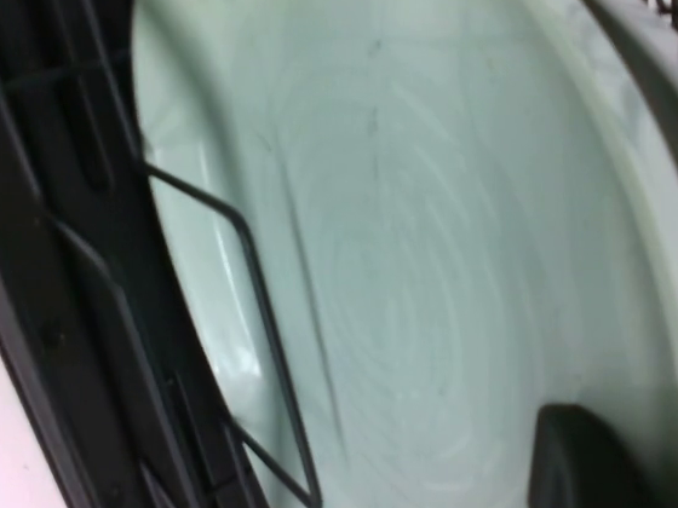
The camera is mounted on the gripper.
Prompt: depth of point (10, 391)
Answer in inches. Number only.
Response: 10.3

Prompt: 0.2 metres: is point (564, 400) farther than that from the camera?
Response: No.

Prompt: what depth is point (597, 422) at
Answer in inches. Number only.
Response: 4.3

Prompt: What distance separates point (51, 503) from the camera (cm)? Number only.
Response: 28.1

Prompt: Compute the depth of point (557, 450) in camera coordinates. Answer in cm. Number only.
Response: 10.3

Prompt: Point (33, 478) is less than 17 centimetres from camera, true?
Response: No.

